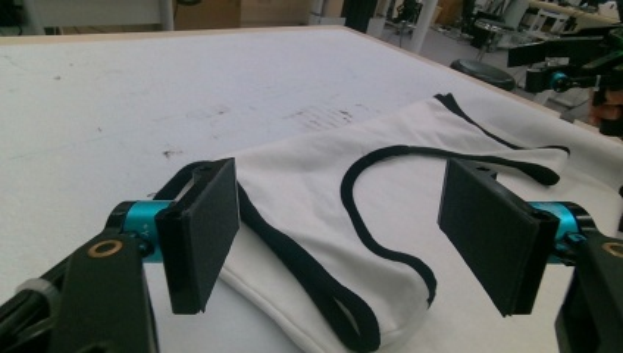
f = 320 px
* **dist the black-edged armhole at pixel [323, 294] to the spot at [178, 69]:** 298 millimeters
* **the black-edged armhole at pixel [323, 294] z-depth:** 162 millimeters
* **depth margin the spot at [479, 34] over the spot at [46, 152]:** 2895 millimeters
* **greater camera distance (the spot at [178, 69], the spot at [177, 216]):** The spot at [178, 69]
